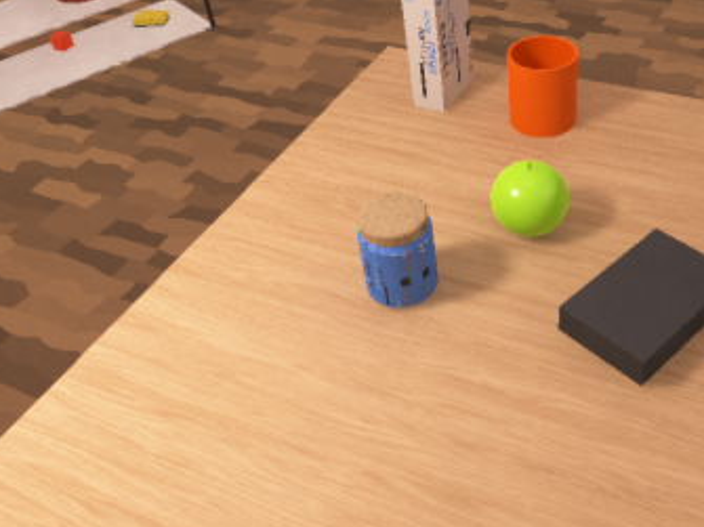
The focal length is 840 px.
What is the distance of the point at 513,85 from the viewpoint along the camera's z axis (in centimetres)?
97.5

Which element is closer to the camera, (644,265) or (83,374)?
(644,265)

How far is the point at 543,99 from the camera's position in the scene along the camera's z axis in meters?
0.961

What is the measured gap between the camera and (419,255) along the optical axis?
2.575 feet

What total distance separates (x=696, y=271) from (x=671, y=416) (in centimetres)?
14.9

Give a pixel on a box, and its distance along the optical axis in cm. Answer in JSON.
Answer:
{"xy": [438, 30], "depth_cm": 99.0}

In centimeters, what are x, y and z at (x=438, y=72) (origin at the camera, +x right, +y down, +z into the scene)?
(10.7, -23.8, 102.9)

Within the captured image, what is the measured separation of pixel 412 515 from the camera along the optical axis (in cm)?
67.1

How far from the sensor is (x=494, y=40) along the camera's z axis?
2465mm

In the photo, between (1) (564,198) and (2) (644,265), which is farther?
(1) (564,198)

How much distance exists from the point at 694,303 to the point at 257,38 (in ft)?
7.084

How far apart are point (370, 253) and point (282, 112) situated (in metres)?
1.609

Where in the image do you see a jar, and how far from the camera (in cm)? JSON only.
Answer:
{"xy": [398, 248], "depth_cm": 77.5}

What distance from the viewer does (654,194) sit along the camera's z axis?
894 mm

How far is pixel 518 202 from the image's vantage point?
2.717ft

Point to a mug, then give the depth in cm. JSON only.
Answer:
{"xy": [543, 91], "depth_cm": 95.3}

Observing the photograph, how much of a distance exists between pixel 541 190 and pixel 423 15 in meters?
0.294

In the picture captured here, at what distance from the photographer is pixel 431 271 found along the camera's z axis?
2.671 ft

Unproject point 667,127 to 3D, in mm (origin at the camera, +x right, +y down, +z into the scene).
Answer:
(385, -166, 979)
